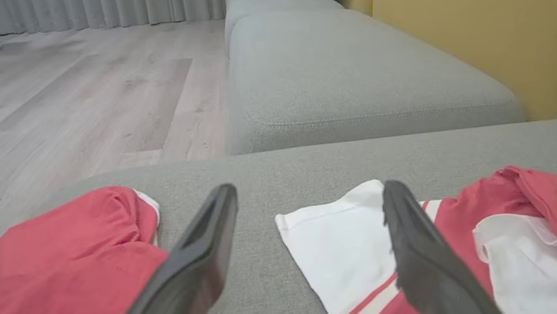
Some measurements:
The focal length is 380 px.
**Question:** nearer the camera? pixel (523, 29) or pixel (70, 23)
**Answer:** Pixel (523, 29)

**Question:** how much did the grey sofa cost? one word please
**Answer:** unknown

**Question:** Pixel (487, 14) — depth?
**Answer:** 82.0 centimeters

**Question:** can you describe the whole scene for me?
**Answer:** two dark gripper fingers reach over a grey upholstered seat with red and white fabric items lying on it. another grey cushioned section stretches away behind, with a yellow surface along the right side. on the left there's a light wood-look floor leading to a grey curtain at the back.

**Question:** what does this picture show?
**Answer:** a gripper is held above a grey sofa that has some red and white cloth items on it.

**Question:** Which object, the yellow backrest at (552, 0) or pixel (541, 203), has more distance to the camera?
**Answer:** The yellow backrest at (552, 0)

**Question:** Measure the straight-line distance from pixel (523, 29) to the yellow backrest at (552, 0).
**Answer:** 8.2 centimeters

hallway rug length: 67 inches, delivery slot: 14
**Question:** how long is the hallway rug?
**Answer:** the hallway rug is 67 inches long.

